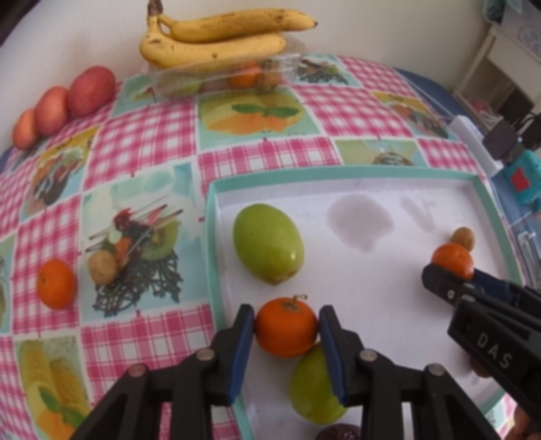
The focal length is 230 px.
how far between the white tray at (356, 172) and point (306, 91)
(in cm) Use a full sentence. The distance separating the white tray at (356, 172) and point (306, 91) is roughly 15.6 cm.
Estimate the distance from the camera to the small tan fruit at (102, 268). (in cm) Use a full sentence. The z-distance from the camera to the small tan fruit at (102, 268) is 12.5 cm.
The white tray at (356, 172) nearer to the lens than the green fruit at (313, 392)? no
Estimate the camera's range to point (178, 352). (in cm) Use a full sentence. The depth of point (178, 352) is 12.2 cm.
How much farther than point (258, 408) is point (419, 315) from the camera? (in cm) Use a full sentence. The depth gap between point (258, 408) and the farther point (419, 315) is 3.3 cm.
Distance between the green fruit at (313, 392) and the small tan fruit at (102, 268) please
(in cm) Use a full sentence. As the crow flies, the green fruit at (313, 392) to the small tan fruit at (102, 268) is 14.9 cm.
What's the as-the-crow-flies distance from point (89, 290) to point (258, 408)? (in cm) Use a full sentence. The Euclidean distance from point (89, 290) to point (258, 408) measures 15.0 cm.
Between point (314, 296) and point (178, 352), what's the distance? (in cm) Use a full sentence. The real-world distance between point (314, 296) and point (178, 352) is approximately 9.7 cm.
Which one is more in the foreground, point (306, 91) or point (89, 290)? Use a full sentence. Comparing point (306, 91) with point (89, 290), the nearer to the camera is point (89, 290).
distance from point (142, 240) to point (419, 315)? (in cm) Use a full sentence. distance from point (142, 240) to point (419, 315) is roughly 21.8 cm
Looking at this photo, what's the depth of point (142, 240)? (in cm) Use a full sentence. From where the picture was taken, point (142, 240) is about 15.6 cm away.
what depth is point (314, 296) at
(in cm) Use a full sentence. The range from the camera to point (314, 296) is 14.4 cm.
